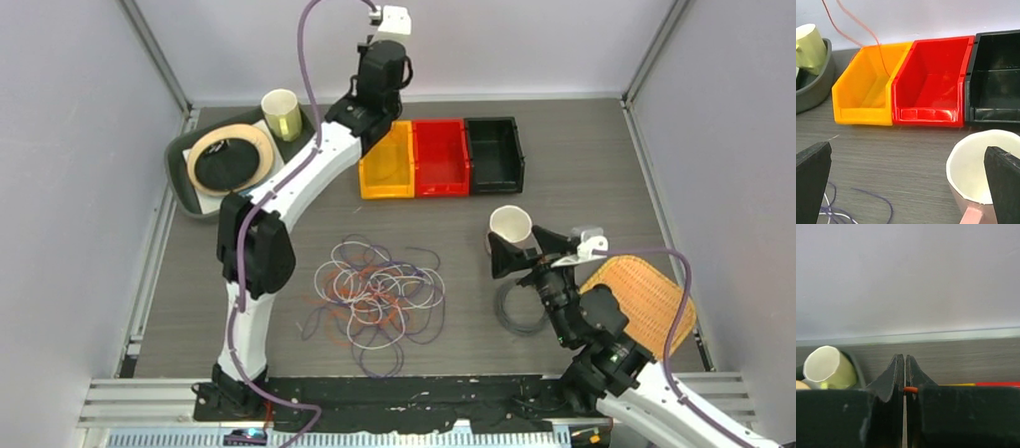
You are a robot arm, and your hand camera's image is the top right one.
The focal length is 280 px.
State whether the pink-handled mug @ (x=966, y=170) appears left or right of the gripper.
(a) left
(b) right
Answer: b
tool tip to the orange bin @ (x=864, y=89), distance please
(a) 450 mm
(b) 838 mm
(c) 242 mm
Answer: a
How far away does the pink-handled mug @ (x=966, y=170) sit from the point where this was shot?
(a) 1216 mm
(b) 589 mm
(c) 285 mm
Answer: c
